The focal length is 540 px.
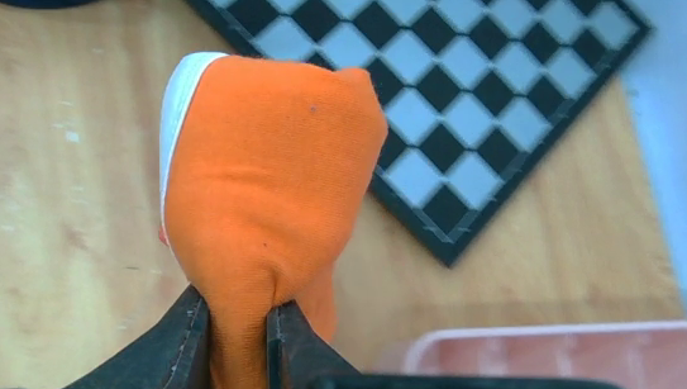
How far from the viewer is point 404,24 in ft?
1.530

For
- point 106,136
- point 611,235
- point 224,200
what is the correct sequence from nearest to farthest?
point 224,200
point 106,136
point 611,235

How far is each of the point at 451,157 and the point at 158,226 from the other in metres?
0.235

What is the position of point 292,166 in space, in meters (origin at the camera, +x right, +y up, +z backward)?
(-0.012, 0.006, -0.126)

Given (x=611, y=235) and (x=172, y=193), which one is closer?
(x=172, y=193)

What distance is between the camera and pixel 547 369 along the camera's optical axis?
0.425 metres

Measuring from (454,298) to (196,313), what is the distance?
36.2 cm

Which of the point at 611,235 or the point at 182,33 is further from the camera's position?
the point at 611,235

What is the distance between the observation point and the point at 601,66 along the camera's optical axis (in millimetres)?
524

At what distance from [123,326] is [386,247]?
8.23 inches

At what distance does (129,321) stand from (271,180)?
285 mm

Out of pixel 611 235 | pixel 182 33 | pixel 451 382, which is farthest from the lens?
pixel 611 235

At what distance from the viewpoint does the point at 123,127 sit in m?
0.390

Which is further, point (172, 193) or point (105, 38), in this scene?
point (105, 38)

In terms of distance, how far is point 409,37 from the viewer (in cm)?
46.5

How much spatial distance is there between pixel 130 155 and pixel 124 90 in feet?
0.167

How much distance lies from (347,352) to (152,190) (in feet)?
0.623

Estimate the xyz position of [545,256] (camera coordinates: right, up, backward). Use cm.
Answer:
(16.9, -5.4, -48.6)

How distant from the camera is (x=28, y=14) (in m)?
0.386

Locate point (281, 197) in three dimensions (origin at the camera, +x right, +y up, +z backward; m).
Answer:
(-0.015, -0.001, -0.125)

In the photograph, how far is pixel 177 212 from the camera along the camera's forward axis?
0.405 ft

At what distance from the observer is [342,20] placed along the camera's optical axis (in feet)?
1.471

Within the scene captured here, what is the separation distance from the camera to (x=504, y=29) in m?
0.499
